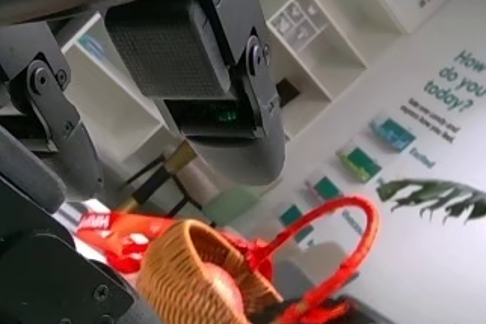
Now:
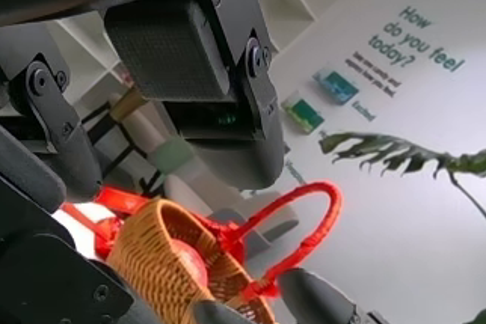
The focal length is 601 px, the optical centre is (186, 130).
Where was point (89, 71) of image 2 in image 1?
[143, 125]
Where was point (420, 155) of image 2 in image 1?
[484, 201]
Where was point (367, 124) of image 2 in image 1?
[426, 171]
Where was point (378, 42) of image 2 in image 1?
[433, 88]
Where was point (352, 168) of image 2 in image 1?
[412, 215]
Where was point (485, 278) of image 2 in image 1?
out of view
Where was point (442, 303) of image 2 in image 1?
out of view
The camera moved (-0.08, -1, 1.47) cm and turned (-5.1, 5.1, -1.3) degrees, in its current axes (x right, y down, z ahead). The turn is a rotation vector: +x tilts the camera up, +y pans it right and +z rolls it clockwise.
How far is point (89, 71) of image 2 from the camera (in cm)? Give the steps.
In image 1: (143, 125)
Lens distortion: small
Corrected for the turn = (143, 125) rotated by (5.1, -5.1, 1.3) degrees = (89, 69)
Shift in y = 69 - 71 = -2 px, too small to triangulate
Estimated depth ≈ 410.9 cm
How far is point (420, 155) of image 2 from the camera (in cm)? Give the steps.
In image 1: (484, 201)
Lens distortion: small
Corrected for the turn = (484, 201) rotated by (5.1, -5.1, 1.3) degrees = (417, 151)
Shift in y = 151 - 155 = -4 px, too small to triangulate
Estimated depth ≈ 204.1 cm
